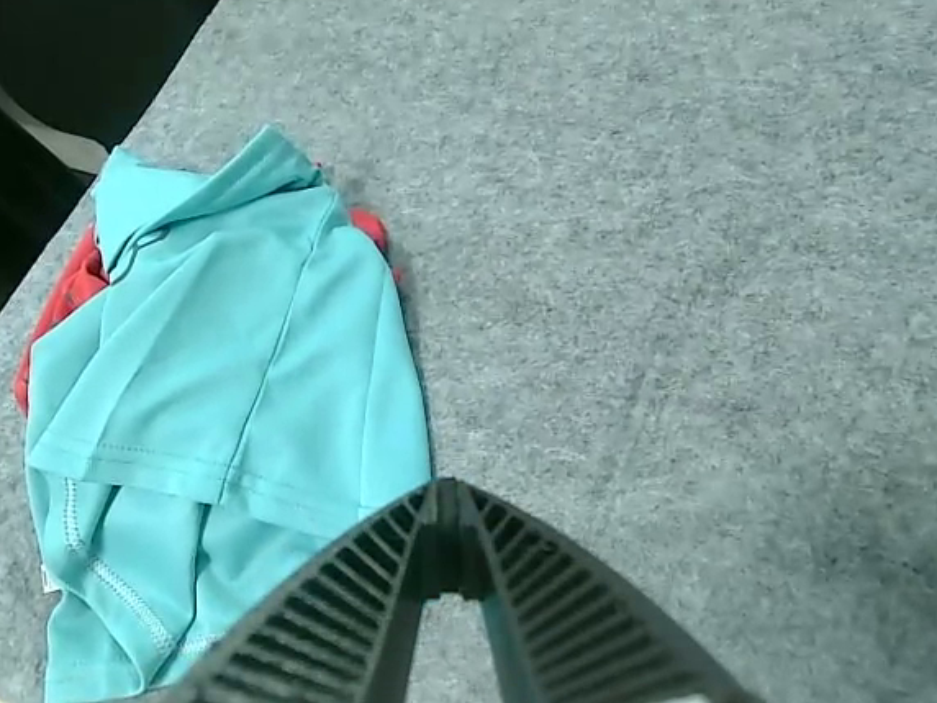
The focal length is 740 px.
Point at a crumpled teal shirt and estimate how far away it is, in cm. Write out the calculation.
Location: (212, 405)
Edges: (26, 430), (420, 391)
Apparent size = sqrt((420 - 26)^2 + (430 - 391)^2) = 396 px
Actual size ≈ 17.3 cm
Depth = focal length * actual size / apparent size = 740 * 17.3 / 396 = 32.3 cm
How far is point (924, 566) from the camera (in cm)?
25.8
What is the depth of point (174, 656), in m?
0.316
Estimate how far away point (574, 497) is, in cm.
30.0
